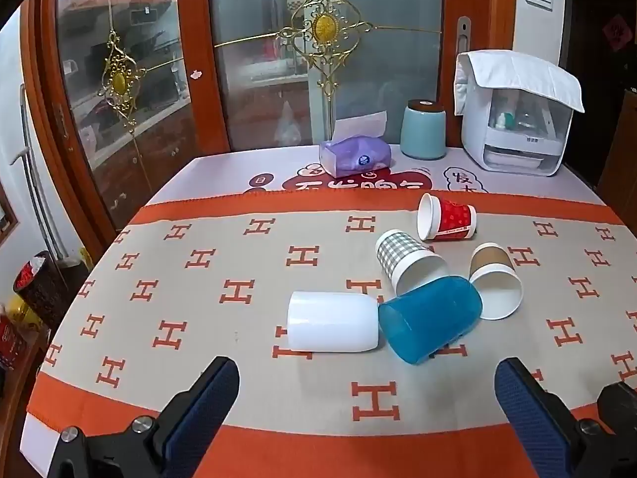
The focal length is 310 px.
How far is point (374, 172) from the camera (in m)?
0.642
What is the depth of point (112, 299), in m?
0.376
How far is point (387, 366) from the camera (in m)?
0.317
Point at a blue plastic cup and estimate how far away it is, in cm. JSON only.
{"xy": [437, 312], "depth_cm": 30.4}
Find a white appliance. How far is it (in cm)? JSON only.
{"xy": [517, 102], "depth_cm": 55.6}
